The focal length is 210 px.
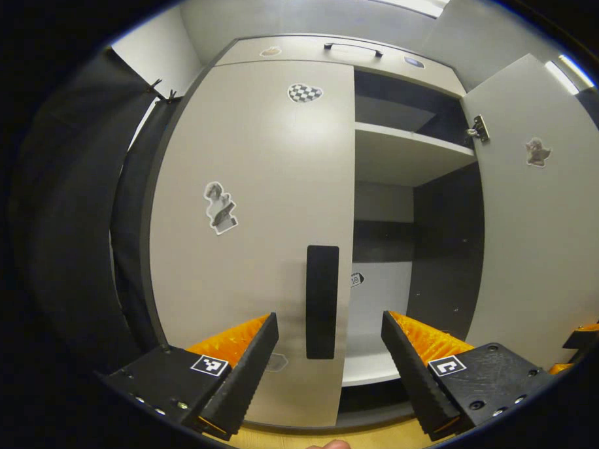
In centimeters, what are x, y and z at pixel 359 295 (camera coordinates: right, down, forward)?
(16.0, 22.2, 52.6)

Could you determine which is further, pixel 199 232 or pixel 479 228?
pixel 479 228

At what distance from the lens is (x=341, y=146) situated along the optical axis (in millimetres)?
224

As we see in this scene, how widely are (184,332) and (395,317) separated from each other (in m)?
0.25

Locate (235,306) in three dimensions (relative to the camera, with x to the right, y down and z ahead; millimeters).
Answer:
(-76, 103, 212)

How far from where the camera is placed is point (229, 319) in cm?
21.1

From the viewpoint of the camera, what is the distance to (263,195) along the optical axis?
0.22 meters

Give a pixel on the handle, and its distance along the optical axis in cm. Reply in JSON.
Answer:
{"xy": [321, 300], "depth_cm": 18.2}

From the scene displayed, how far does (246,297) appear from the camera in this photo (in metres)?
0.21

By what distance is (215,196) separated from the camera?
0.22 metres

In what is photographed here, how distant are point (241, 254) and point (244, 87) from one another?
10.08 inches

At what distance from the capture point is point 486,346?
5.3 centimetres

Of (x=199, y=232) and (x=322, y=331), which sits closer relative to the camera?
(x=322, y=331)

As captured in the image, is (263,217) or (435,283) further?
(435,283)

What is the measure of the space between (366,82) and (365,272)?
510mm

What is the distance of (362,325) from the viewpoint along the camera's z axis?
521 millimetres

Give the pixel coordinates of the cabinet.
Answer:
(312, 51)

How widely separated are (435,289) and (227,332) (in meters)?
0.47

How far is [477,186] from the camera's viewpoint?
26.3cm
